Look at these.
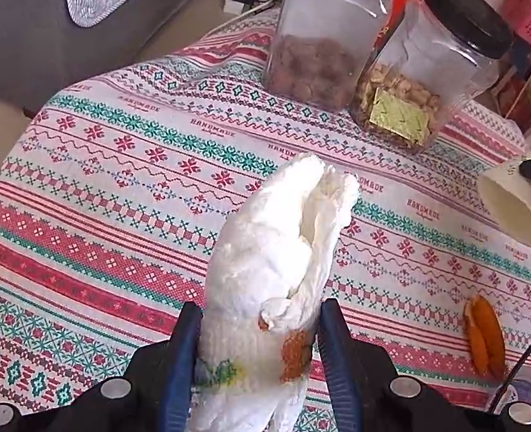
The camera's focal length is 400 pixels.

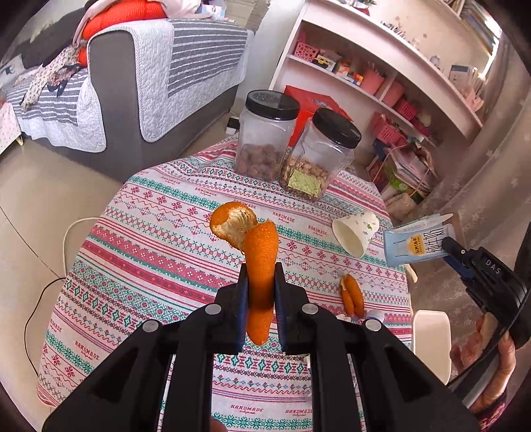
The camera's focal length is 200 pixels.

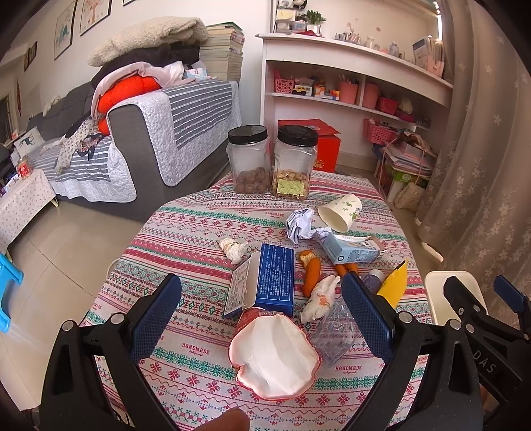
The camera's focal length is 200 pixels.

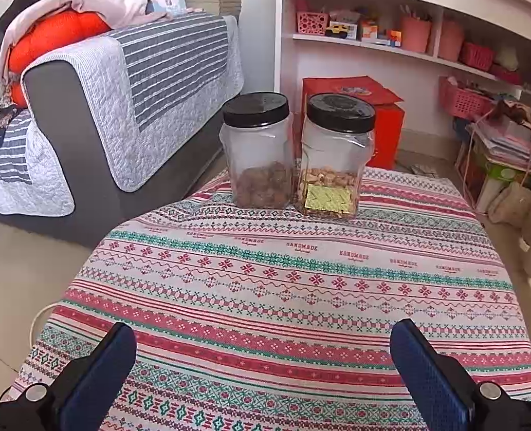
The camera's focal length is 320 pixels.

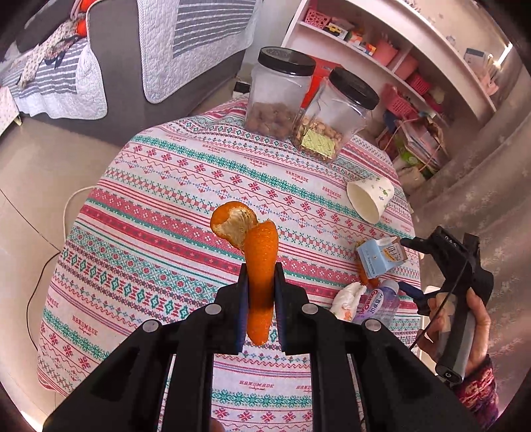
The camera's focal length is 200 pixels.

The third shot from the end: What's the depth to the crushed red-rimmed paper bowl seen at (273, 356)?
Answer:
Close to 156 millimeters.
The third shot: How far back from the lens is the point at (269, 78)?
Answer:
Looks like 786 millimeters.
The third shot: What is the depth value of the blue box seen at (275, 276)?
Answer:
It's roughly 290 millimeters from the lens.
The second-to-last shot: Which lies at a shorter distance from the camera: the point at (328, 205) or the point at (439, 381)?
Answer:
The point at (439, 381) sits closer.
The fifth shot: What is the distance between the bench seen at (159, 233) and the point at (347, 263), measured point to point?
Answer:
They're about 270 millimeters apart.
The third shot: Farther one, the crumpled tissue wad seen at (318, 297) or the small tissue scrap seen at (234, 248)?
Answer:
I'd go with the small tissue scrap.
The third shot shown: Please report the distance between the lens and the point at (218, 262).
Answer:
352 millimeters or so.
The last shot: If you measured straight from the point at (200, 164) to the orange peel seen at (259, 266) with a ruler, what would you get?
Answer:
It's about 233 millimeters.
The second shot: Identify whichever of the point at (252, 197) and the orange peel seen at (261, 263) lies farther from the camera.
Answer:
The farther one is the point at (252, 197).
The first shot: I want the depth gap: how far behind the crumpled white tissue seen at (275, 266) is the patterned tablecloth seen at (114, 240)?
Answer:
The gap is 154 millimeters.
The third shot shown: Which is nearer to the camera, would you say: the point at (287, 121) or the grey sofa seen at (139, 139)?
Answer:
The grey sofa seen at (139, 139) is in front.
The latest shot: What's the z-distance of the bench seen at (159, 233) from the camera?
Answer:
The depth is 226 millimeters.
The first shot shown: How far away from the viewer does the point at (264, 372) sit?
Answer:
It's about 106 millimeters away.
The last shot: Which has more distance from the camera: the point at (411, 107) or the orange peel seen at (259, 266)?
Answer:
It's the point at (411, 107).
